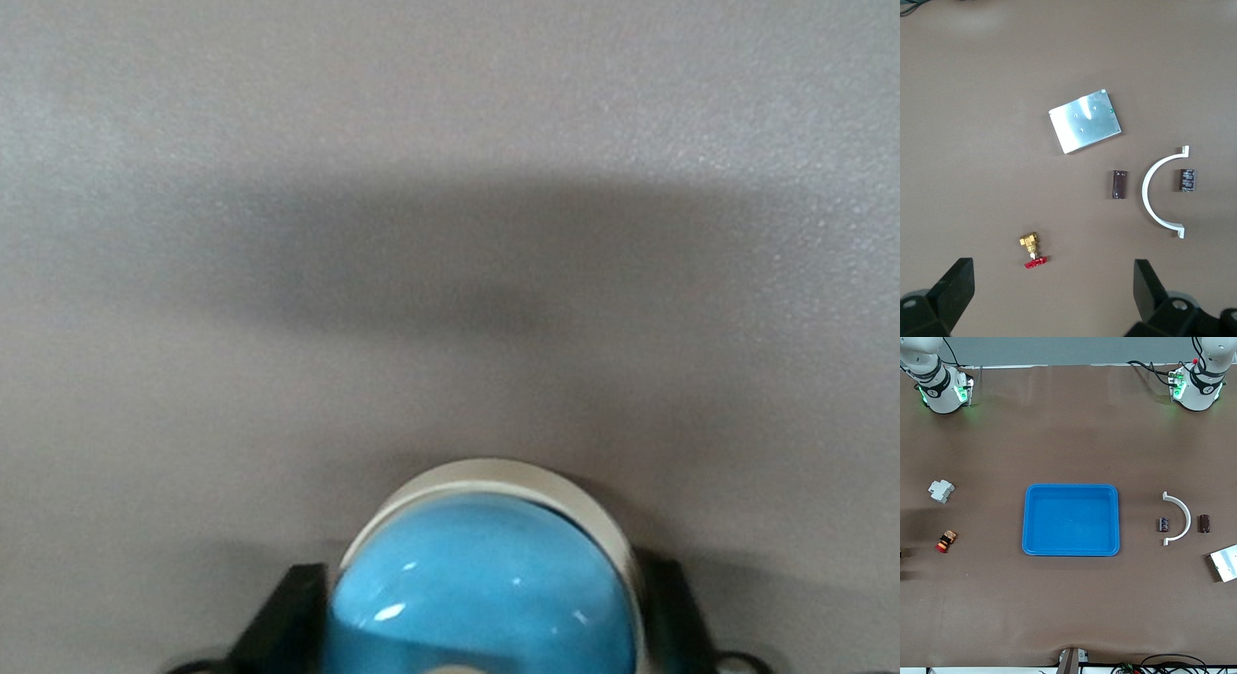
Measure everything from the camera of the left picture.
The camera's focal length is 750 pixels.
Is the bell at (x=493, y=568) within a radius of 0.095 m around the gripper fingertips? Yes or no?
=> yes
